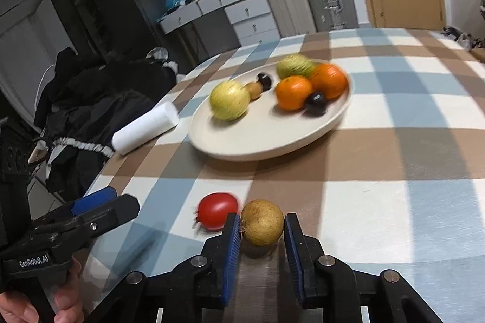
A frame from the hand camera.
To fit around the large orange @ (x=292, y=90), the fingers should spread 4 cm.
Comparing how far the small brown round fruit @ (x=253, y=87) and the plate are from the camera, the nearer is the plate.
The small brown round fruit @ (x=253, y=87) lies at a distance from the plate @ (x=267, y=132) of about 8 cm.
